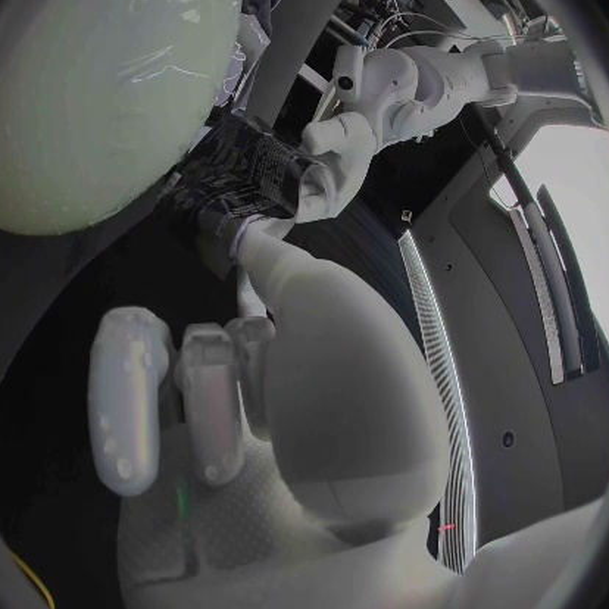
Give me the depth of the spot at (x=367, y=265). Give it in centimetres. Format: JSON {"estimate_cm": 155.2}
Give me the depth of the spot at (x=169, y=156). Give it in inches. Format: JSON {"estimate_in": 2.5}
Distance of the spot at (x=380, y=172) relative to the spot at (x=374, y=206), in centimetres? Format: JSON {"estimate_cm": 41.2}
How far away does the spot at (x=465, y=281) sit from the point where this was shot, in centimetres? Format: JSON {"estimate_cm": 147.5}
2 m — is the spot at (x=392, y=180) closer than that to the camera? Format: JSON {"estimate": false}
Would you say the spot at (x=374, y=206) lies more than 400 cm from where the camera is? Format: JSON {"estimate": false}
